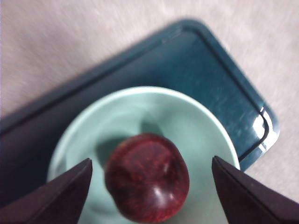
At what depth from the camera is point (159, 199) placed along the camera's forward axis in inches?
5.10

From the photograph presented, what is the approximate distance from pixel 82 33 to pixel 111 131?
0.103m

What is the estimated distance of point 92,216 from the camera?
173 mm

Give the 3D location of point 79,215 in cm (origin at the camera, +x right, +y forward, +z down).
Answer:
(-3.7, 10.6, 5.1)

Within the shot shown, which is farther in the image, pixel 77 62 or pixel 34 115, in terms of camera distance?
pixel 77 62

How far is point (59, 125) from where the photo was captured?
0.608 ft

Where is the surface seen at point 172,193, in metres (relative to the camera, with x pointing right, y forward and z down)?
(0.013, 0.134, 0.051)

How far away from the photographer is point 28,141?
177 millimetres

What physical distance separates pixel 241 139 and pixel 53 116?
0.594ft

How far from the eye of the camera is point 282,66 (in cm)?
25.2

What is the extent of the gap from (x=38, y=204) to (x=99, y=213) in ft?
0.365

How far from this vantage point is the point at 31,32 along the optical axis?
0.201m

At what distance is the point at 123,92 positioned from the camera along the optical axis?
0.487ft

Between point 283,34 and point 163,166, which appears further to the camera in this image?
point 283,34

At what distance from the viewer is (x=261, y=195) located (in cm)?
7.9

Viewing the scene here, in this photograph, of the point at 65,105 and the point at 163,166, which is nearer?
the point at 163,166
